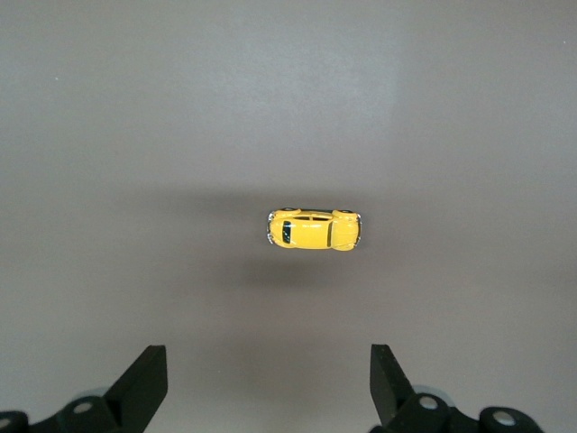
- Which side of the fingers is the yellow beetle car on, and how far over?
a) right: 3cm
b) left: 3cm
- a)
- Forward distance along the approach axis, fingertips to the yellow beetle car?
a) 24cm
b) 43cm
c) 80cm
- a)
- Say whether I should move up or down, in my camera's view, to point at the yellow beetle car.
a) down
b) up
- b)
